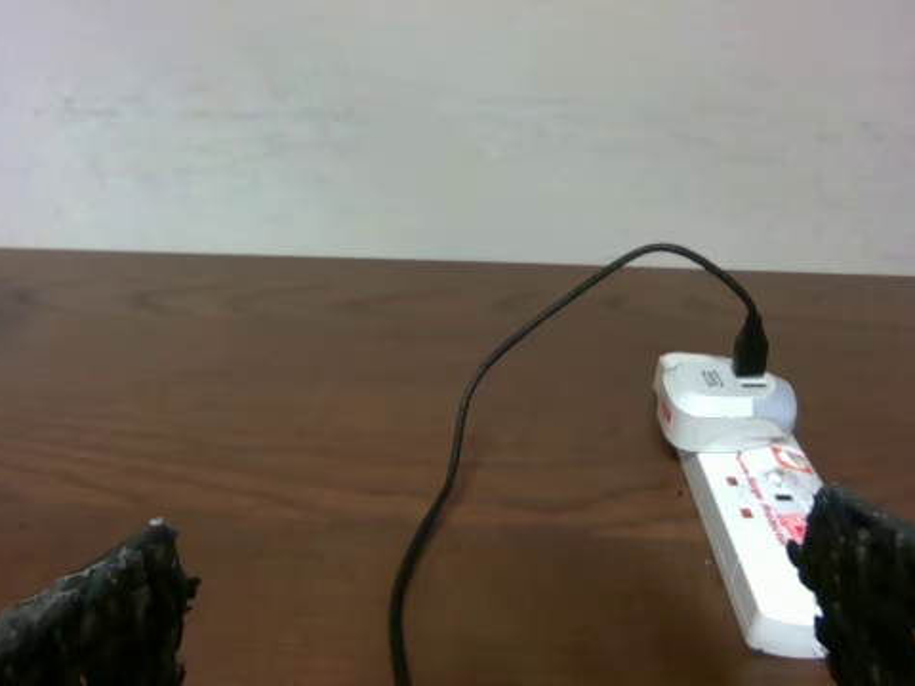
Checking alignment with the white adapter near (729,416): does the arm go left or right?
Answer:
Right
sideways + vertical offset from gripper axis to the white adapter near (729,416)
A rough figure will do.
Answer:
Right by 13 cm / down by 10 cm
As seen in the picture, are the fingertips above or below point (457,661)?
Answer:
Above
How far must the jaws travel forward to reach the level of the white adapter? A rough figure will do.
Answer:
Around 21 cm
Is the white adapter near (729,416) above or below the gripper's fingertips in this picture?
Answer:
Above
